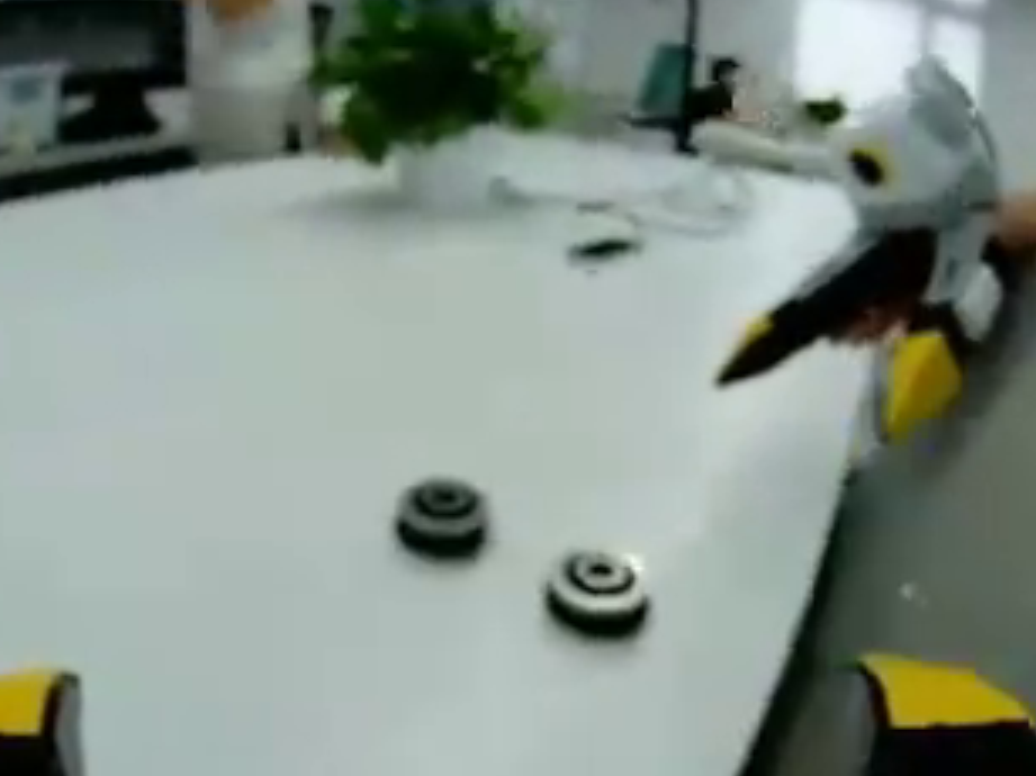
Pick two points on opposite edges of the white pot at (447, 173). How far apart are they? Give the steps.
Real span ≈ 13.2 cm
Edge pixels: (399, 170), (494, 170)
Span in pixels = 494 - 399 = 95 px
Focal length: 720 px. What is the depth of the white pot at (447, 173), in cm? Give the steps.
Depth = focal length * real span / span in pixels = 720 * 13.2 / 95 = 100.0 cm
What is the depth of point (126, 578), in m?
0.278
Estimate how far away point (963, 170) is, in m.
0.277
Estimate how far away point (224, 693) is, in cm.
22.8
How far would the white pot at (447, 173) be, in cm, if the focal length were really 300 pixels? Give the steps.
Depth = focal length * real span / span in pixels = 300 * 13.2 / 95 = 41.7 cm
